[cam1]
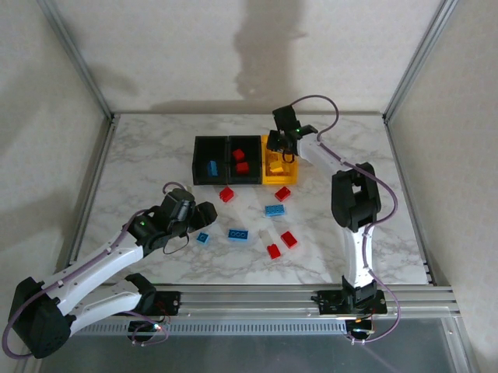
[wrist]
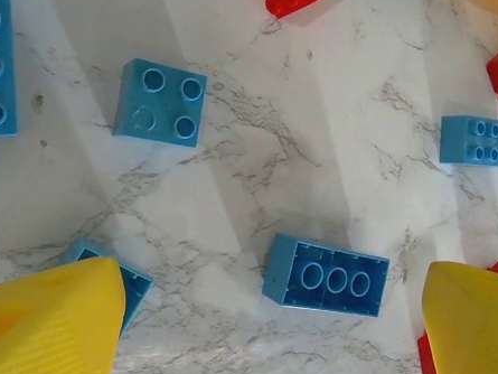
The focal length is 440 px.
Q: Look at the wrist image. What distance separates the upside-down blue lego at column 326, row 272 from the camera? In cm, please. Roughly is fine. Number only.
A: 22
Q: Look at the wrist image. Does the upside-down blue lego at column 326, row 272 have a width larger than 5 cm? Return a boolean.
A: false
